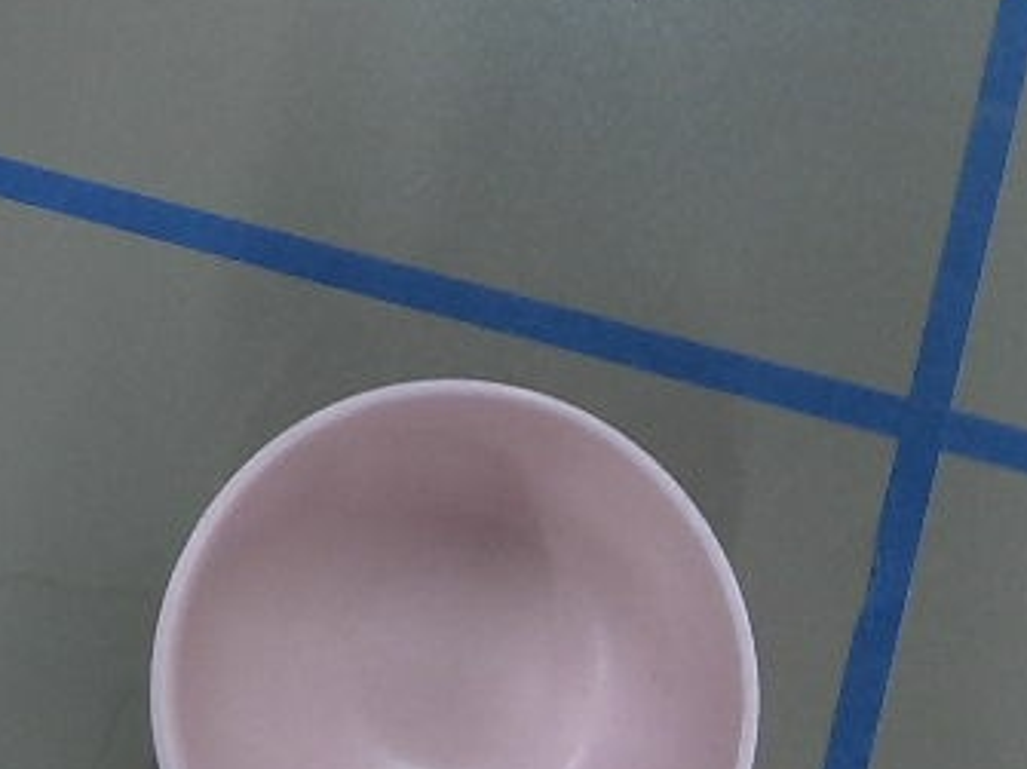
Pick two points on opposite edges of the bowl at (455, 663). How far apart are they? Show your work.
Physical span ≈ 12.1 cm
Edge pixels: (151, 695), (755, 695)
Span in the image = 755 - 151 = 604 px
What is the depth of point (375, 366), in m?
0.35
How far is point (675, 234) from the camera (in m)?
0.35
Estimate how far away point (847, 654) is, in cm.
33.5
